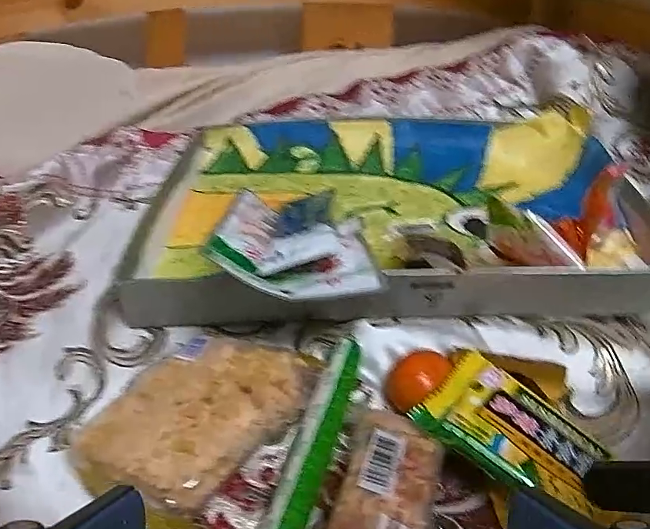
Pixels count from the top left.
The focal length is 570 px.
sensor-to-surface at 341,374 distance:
27 centimetres
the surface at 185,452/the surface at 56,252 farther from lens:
The surface at 56,252
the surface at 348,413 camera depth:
26 centimetres
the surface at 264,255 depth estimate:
31 centimetres
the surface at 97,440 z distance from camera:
22 centimetres
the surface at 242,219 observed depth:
34 centimetres
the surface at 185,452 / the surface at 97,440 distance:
4 centimetres
